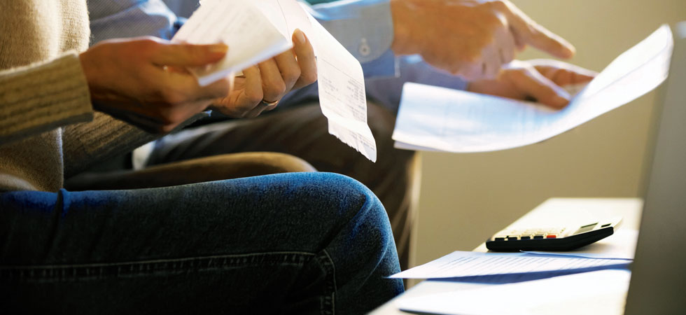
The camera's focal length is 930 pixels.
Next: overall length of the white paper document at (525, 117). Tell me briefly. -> 11.5 inches.
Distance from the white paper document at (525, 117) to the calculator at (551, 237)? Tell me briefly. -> approx 11.1 inches
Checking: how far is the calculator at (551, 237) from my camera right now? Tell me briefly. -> Close to 29.7 inches.
